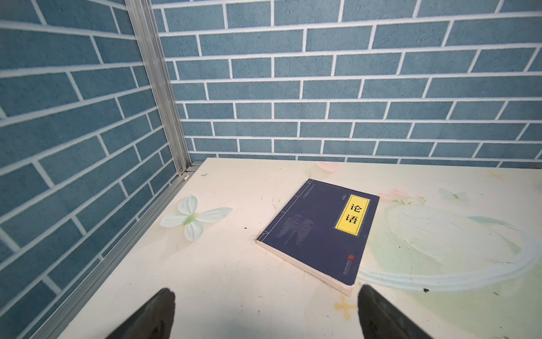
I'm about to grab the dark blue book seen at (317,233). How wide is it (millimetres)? 127 millimetres
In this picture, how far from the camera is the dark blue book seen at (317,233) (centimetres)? 26.8 centimetres
